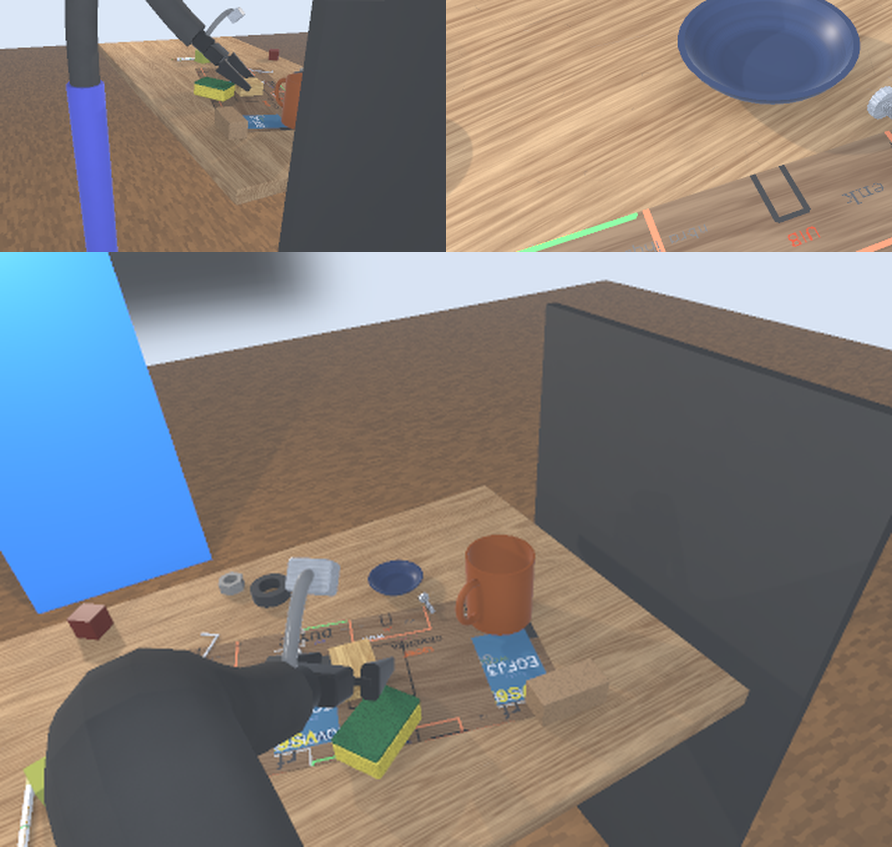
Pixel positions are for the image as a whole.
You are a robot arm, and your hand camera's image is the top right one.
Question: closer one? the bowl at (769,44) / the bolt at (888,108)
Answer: The bolt

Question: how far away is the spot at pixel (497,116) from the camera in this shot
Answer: ~10.6 inches

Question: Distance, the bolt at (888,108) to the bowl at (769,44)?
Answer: ~2.7 inches

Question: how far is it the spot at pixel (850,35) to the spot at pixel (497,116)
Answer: ~6.0 inches

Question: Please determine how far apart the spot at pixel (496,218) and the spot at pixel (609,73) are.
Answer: ~3.3 inches

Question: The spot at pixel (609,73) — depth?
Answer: ~11.2 inches

